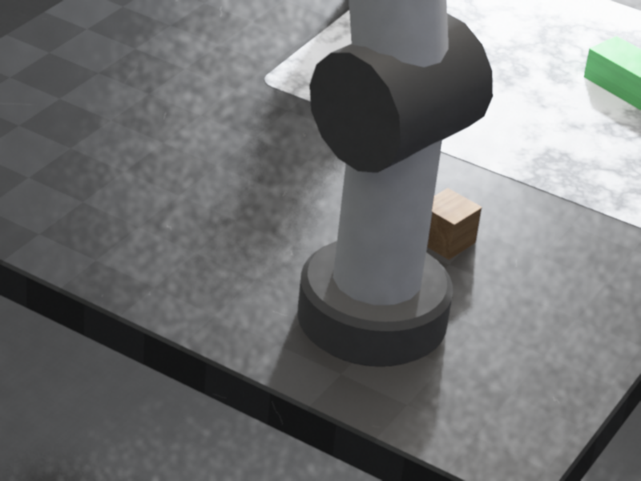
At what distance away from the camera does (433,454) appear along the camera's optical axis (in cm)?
103.5

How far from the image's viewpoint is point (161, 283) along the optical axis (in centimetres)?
114.1

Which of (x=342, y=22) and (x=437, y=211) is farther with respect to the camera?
(x=342, y=22)

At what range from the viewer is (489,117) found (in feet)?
4.371

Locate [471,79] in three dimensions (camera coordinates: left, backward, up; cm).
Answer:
(-8.4, -101.4, 9.0)

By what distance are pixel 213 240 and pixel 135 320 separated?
98 millimetres

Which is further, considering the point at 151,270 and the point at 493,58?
the point at 493,58

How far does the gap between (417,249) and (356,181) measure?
0.060 meters

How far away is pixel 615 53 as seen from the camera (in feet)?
4.502

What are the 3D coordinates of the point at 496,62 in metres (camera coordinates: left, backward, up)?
(-0.135, -1.397, 0.137)

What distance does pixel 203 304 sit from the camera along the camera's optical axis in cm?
112.8

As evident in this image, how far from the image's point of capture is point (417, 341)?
108.6cm

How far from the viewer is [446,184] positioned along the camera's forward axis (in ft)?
4.126

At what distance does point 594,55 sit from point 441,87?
0.403 meters

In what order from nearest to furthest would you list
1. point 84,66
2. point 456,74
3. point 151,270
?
point 456,74, point 151,270, point 84,66

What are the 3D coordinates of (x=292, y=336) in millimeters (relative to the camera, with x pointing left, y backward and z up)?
(17, -1110, -59)

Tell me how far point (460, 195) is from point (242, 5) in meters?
0.326

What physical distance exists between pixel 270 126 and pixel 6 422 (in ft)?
2.716

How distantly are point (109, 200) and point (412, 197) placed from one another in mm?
256

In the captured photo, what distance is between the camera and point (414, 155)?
1023 mm

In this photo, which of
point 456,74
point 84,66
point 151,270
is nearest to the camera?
point 456,74

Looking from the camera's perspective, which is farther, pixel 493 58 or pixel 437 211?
pixel 493 58

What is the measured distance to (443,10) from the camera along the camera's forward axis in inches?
39.16
